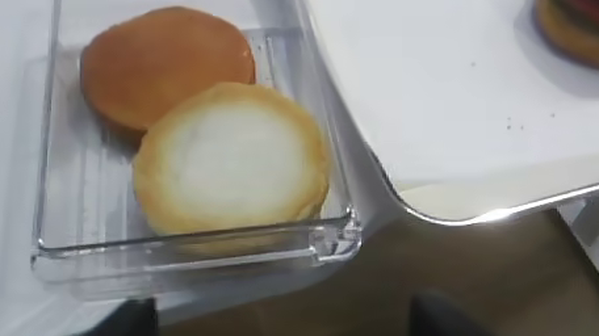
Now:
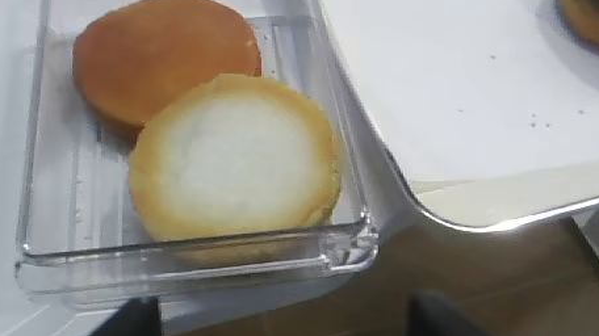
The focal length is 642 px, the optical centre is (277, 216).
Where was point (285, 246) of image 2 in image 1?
[277, 240]
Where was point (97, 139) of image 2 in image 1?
[103, 143]
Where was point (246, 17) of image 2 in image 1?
[241, 29]
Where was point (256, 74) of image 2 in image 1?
[251, 81]
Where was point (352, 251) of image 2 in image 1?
[339, 243]
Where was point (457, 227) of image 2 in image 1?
[439, 221]
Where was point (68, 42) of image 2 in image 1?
[76, 53]
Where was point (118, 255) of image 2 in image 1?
[123, 248]
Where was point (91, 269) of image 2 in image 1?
[98, 261]
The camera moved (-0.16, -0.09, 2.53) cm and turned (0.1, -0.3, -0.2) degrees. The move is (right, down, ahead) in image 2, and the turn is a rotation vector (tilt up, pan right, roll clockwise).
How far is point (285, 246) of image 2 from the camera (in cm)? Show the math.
In image 1: (277, 240)
Lens distortion: small
With the camera's turn undone = (277, 240) rotated by (-0.1, 0.3, 0.2) degrees = (280, 241)
Parallax in x = 280 - 285 = -5 px, too small to triangulate
Depth ≈ 24.7 cm
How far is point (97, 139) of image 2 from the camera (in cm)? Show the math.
In image 1: (103, 143)
Lens distortion: small
With the camera's turn undone = (103, 143) rotated by (-0.1, 0.3, 0.2) degrees = (107, 144)
Parallax in x = 107 - 97 = 10 px
Pixels from centre = 107 - 277 = -170 px
Depth = (focal length * move right - pixels from centre * move ahead) / parallax = (642 * (-0.16) - (-170) * 2.53) / 10 = (-102.72 - (-430.1)) / 10 = 327.38 / 10 = 32.7 cm
